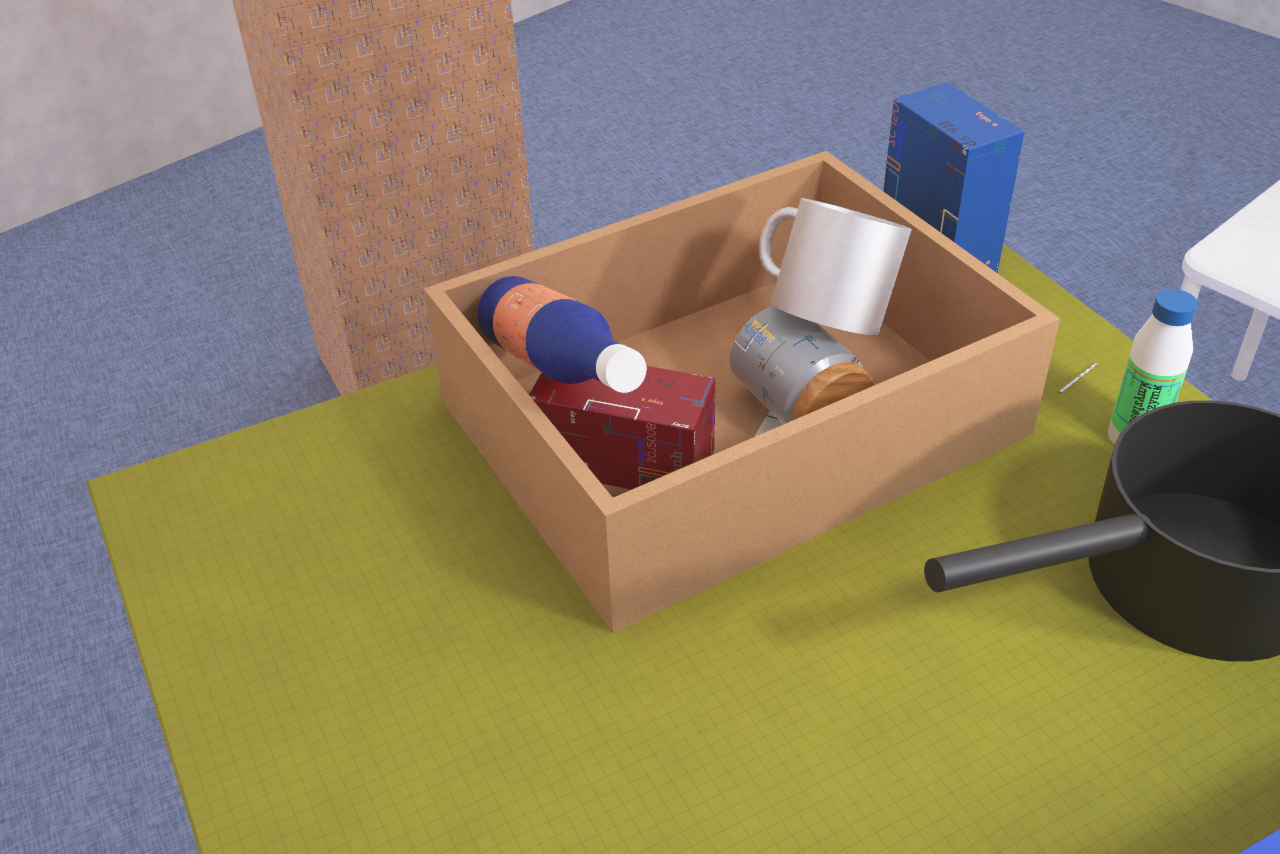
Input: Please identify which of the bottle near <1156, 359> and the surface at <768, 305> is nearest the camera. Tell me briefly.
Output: Closer: the bottle near <1156, 359>
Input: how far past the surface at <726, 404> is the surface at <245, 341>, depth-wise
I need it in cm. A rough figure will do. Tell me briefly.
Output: Looks like 161cm.
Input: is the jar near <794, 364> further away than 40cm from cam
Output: Yes
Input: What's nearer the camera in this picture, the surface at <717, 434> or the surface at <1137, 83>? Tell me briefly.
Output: The surface at <717, 434>, by the look of it.
